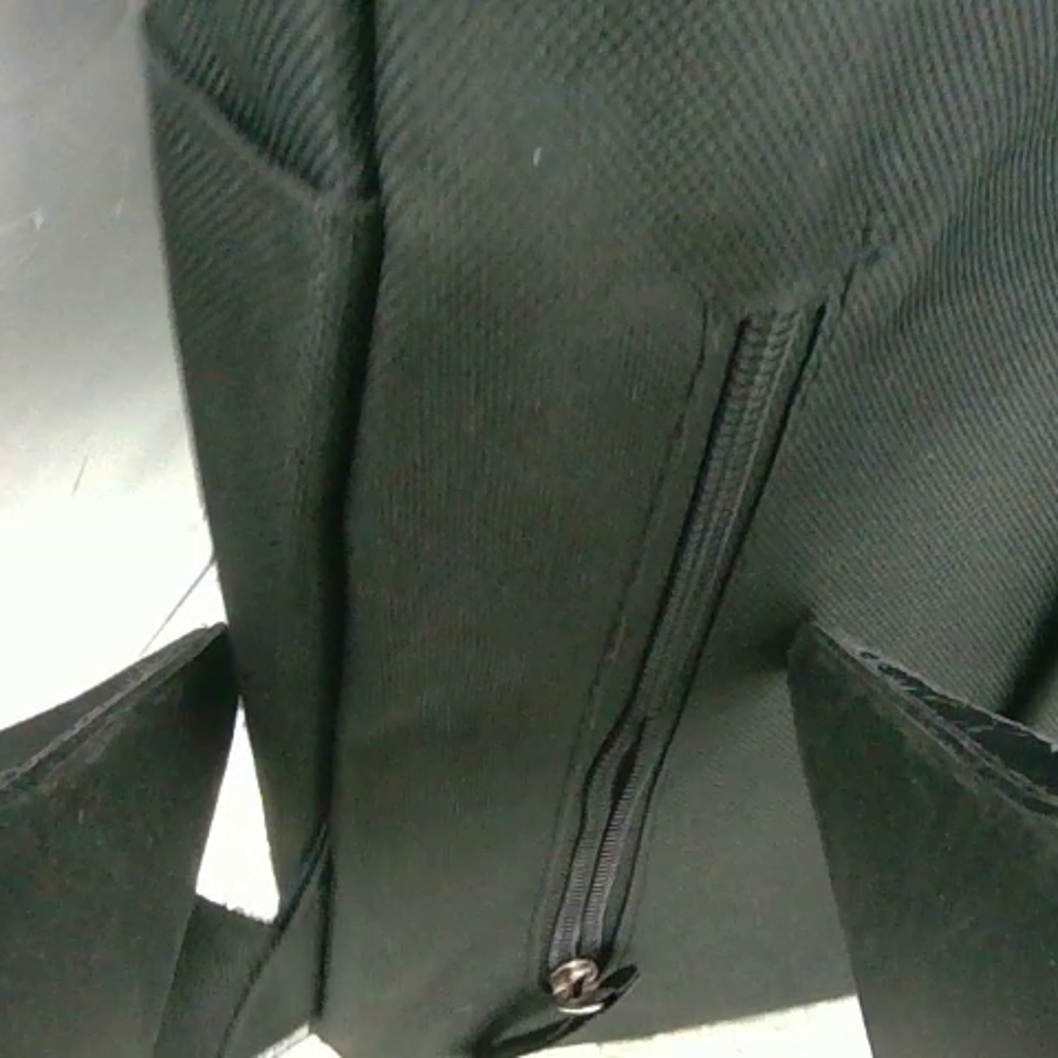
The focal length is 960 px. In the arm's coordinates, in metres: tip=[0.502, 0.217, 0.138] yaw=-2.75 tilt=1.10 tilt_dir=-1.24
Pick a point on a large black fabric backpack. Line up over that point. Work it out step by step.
Large black fabric backpack: at (812, 362)
Spot straight below the gripper: (514, 650)
Error right in the image ≈ 0.036 m
Error up in the image ≈ 0.036 m
Image right, in the arm's axes = (cos(yaw), sin(yaw)) = (cos(-2.75), sin(-2.75)) = (-0.924, -0.382)
Image up, in the arm's axes = (-sin(yaw), cos(yaw)) = (0.382, -0.924)
Move = error right * image right + error up * image up = 0.036 * (-0.924, -0.382) + 0.036 * (0.382, -0.924) = (-0.020, -0.047) m
New position = tip + move = (0.502, 0.217) + (-0.020, -0.047) = (0.482, 0.170) m
Distance to move = sqrt((-0.020)^2 + (-0.047)^2) = 0.051 m
Lined up before moving (within 0.02 m)? 0.051 >= 0.02, so no
